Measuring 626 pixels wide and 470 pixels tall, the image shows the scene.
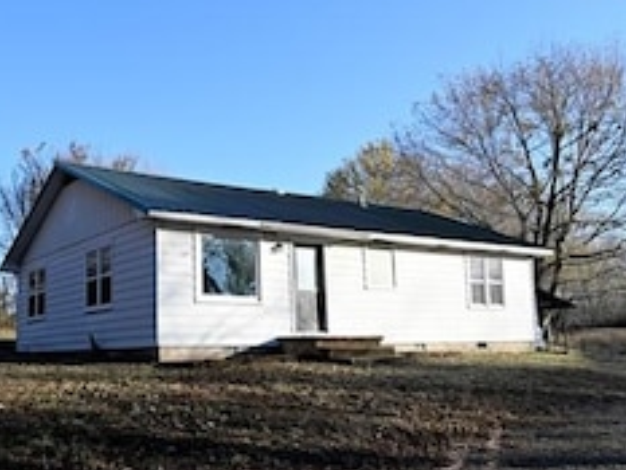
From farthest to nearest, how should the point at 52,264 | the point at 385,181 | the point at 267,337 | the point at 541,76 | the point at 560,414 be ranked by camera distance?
the point at 385,181, the point at 541,76, the point at 52,264, the point at 267,337, the point at 560,414

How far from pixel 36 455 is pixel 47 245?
585 inches

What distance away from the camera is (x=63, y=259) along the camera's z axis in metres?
19.8

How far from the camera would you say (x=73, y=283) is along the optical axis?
751 inches

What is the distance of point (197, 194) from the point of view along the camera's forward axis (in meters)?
19.4

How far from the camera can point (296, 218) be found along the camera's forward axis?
60.6 ft

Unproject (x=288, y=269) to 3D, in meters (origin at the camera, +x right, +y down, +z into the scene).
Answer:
(-0.55, 0.74, 17.84)

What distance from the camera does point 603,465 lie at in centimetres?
755

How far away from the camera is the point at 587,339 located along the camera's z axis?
36192 millimetres

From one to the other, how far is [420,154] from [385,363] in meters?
21.8

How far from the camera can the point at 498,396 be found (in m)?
11.6

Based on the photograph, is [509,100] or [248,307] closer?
[248,307]

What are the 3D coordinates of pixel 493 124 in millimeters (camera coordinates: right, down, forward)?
(6894, -4252, 34737)

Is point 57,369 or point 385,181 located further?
point 385,181

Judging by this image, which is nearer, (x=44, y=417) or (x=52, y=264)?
(x=44, y=417)

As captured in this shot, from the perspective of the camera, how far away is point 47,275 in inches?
817

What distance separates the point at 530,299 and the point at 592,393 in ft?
39.4

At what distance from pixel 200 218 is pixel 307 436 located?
333 inches

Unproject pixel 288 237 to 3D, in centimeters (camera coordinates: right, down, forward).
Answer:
(-55, 7, 1779)

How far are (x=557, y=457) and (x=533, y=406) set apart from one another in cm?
308

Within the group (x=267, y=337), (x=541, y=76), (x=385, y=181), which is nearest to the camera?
(x=267, y=337)

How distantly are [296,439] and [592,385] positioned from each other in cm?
736

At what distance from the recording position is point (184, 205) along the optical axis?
16612 millimetres
